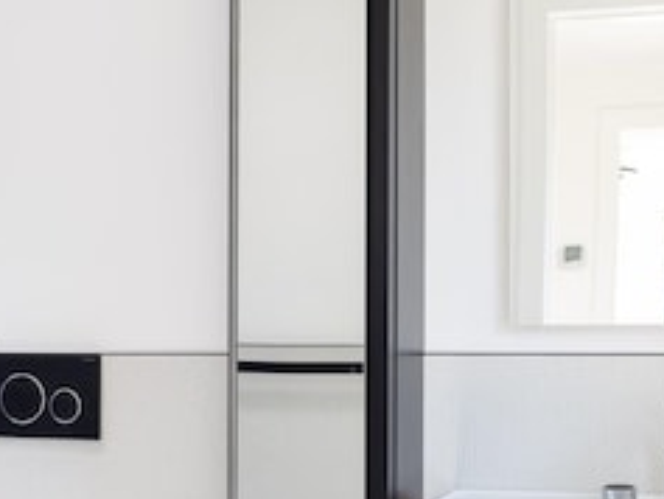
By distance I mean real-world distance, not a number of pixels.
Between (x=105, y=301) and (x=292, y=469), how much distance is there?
1.82 ft

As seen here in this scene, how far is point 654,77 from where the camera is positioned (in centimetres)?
243

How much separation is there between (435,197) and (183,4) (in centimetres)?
59

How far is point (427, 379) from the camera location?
2.52 m

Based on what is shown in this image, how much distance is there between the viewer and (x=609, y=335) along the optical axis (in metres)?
2.45

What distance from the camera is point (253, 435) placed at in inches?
93.0

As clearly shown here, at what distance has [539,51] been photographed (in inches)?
97.8

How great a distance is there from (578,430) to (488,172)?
1.55 ft

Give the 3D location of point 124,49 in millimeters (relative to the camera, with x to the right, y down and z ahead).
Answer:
(-386, -373, 2680)

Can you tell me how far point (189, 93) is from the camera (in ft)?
8.67

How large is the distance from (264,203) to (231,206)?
2.4 inches

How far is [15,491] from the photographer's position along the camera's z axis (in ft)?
8.91

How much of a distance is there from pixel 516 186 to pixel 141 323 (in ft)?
2.41

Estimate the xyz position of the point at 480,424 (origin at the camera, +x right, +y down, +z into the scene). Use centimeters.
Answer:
(26, 30, 249)

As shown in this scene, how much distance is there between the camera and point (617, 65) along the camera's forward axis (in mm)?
2449

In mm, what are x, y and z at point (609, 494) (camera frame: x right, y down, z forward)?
(458, 404, 2360)

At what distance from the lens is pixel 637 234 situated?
7.97 ft

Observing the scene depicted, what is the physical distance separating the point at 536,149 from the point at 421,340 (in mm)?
387
